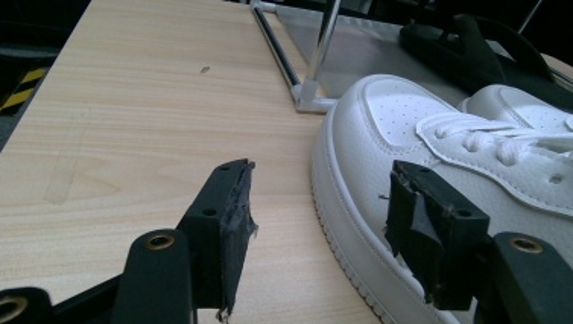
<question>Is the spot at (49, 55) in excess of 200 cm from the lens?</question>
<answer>no</answer>
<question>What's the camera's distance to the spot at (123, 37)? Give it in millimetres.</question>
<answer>313</answer>
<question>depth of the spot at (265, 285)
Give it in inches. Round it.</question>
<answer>6</answer>
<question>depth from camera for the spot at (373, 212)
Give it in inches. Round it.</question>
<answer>6</answer>
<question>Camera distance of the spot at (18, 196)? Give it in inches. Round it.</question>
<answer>6</answer>
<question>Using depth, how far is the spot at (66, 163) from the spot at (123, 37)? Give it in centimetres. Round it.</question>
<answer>18</answer>
